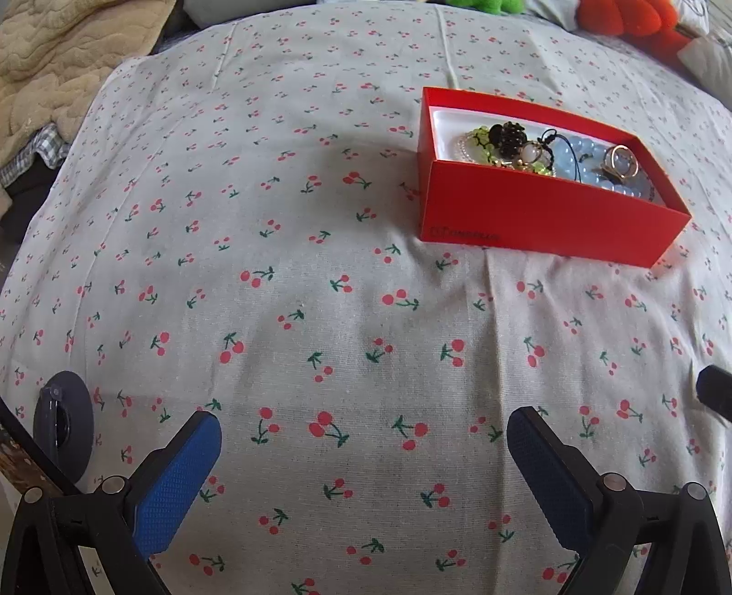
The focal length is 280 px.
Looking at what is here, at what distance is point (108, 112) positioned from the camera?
38.0 cm

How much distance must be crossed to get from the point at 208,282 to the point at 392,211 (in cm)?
11.9

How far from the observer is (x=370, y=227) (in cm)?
19.2

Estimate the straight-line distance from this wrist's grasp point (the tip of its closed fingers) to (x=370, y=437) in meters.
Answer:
0.023

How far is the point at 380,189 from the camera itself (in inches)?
8.19

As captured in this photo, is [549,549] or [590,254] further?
[590,254]

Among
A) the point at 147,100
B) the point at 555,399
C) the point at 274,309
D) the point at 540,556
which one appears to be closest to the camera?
the point at 540,556

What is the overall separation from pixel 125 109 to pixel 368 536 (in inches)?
25.12

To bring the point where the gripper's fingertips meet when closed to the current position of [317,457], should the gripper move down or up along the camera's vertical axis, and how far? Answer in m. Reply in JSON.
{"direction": "down", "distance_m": 0.031}

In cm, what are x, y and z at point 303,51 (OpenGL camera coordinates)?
(-8.0, 32.7, -33.3)

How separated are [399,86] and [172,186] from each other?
232 millimetres

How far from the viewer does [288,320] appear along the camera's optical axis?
16.9cm

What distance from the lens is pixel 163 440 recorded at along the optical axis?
140 mm

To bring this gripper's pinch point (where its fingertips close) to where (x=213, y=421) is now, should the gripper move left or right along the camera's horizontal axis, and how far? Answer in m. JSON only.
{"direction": "left", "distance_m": 0.051}

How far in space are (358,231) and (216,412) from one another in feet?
0.412

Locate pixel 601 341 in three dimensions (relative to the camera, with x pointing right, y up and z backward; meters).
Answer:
(0.134, -0.019, -0.156)

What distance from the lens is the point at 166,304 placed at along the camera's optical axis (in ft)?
0.589

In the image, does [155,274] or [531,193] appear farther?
[155,274]

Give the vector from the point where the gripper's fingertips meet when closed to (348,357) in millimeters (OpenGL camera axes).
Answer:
(-8, 11, -28)

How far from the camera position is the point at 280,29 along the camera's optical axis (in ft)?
1.129

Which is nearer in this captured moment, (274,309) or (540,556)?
(540,556)

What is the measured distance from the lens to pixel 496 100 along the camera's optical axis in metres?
0.187

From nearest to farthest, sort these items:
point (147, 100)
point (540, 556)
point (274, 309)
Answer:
point (540, 556) < point (274, 309) < point (147, 100)

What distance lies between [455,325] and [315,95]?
0.264 meters

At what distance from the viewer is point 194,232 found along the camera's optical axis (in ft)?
0.668

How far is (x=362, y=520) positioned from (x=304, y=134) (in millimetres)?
267

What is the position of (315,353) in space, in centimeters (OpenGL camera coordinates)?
(-2.4, -2.2, -16.0)
